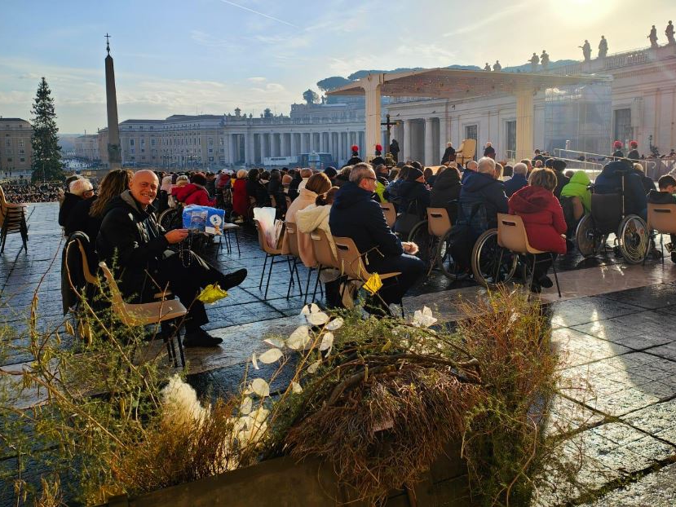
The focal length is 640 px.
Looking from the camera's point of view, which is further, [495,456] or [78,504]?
[78,504]

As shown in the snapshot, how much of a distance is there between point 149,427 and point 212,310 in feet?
15.4

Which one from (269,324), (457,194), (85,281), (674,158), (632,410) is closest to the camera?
(632,410)

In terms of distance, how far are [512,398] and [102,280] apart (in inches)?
125

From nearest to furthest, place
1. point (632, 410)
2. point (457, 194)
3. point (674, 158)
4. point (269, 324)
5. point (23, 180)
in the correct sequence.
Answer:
point (632, 410) < point (269, 324) < point (457, 194) < point (674, 158) < point (23, 180)

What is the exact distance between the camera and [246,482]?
5.81 feet

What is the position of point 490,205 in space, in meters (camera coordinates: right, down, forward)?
(1.74, -0.55, 7.30)

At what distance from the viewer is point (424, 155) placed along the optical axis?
56.2 metres

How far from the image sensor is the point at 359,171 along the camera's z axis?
5.32 meters

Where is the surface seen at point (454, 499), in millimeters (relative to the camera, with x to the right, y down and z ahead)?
(368, 777, 2019)

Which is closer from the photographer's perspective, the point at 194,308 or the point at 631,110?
the point at 194,308

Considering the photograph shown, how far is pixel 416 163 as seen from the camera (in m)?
10.8

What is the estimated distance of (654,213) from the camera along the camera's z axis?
27.0 feet

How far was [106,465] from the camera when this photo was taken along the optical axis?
1883 mm

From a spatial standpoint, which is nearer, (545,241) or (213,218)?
(213,218)

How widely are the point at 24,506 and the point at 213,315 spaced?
374 centimetres

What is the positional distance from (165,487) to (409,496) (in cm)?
71

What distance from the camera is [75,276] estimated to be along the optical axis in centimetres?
456

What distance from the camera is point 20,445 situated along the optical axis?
6.54ft

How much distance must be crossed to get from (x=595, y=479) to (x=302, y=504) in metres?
1.65

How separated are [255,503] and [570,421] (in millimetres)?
1113

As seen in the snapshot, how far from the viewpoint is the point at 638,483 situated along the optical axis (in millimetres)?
2852

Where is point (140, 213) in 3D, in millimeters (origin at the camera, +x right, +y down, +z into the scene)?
(-1509, -309, 4918)
